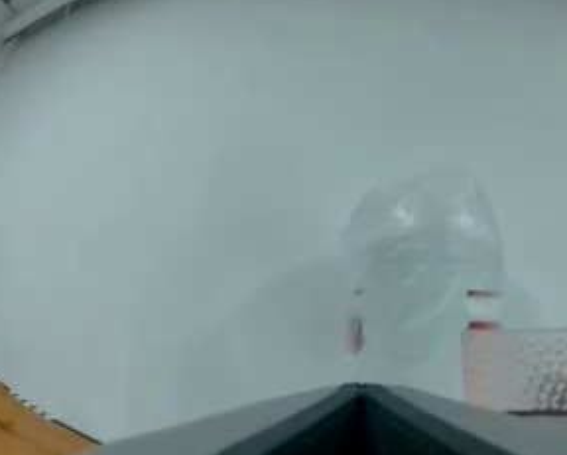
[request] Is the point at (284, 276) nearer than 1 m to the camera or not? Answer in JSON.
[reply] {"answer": true}
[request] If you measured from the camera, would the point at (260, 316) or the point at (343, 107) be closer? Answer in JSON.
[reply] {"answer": "point at (260, 316)"}
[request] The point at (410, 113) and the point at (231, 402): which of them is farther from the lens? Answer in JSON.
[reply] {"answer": "point at (410, 113)"}
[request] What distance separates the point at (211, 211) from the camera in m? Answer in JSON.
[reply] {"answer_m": 0.821}
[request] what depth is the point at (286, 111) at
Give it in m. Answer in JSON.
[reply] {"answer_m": 0.861}
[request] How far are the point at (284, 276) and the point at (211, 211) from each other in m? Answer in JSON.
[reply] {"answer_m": 0.276}
